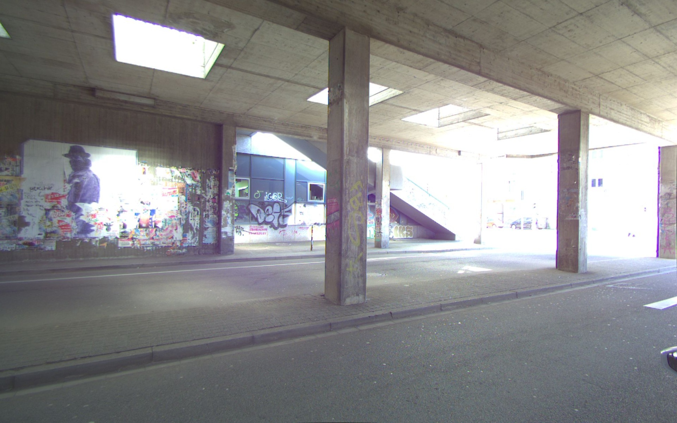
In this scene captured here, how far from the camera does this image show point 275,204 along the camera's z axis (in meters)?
17.1

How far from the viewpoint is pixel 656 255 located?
41.3 feet

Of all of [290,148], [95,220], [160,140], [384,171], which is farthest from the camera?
[290,148]

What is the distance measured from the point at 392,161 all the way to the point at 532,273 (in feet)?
32.3

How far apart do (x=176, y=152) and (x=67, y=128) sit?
290 cm

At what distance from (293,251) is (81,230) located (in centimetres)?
660

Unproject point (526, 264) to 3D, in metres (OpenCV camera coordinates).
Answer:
(5.48, 1.44, 10.24)

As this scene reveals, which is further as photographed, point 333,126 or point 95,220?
point 95,220

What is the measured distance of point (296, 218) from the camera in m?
17.7

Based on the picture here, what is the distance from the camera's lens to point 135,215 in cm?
1103

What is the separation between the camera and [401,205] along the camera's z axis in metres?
20.3

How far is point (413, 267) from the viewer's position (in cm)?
967

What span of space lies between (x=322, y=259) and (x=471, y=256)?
28.9 ft

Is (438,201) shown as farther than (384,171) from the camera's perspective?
Yes

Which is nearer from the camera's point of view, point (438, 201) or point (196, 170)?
point (196, 170)

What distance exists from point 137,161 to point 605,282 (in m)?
13.2

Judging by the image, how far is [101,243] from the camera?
34.6 feet

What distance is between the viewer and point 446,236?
70.5ft

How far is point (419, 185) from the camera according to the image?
19649 millimetres

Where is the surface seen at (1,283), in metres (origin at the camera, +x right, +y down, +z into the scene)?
(-6.76, 1.34, 6.92)

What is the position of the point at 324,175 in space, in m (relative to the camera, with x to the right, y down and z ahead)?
(-0.26, -0.59, 5.50)

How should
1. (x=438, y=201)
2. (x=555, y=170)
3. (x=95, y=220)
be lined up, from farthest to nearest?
(x=438, y=201) > (x=95, y=220) > (x=555, y=170)

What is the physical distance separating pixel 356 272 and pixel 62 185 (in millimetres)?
8854
